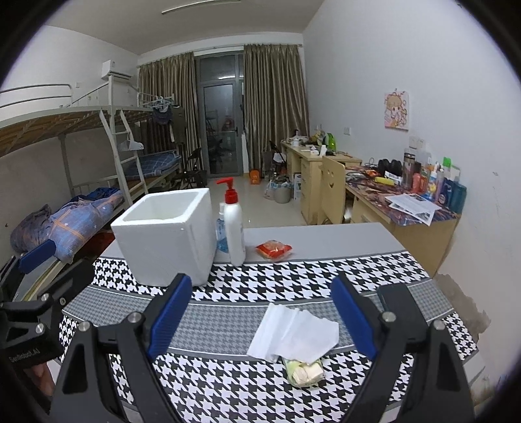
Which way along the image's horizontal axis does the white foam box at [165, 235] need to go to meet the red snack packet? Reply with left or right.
right

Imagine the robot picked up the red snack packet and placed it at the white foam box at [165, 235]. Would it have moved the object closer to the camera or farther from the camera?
closer

